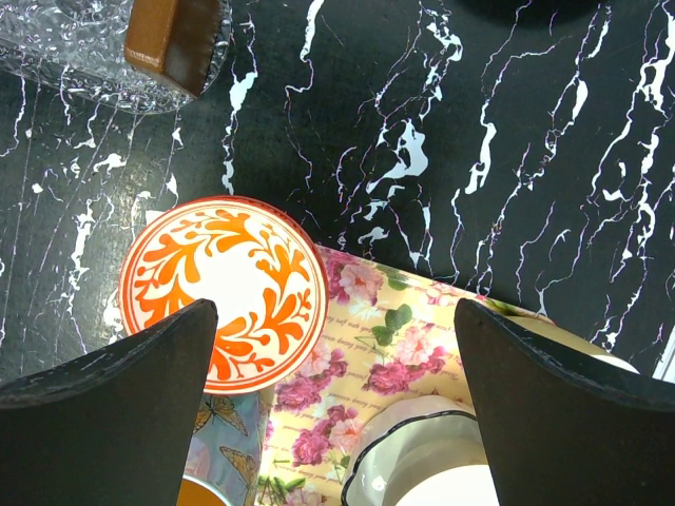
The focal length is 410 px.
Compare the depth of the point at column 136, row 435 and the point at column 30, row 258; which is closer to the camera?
the point at column 136, row 435
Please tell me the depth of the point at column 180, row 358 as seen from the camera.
approximately 0.116 meters
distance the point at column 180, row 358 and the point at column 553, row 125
approximately 0.300 meters
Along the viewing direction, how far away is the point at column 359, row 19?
approximately 0.276 meters
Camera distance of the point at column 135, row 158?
approximately 0.282 meters
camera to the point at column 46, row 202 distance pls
approximately 0.283 meters
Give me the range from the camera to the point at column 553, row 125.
approximately 0.301 meters
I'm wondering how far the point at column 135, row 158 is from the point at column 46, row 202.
approximately 0.069 meters
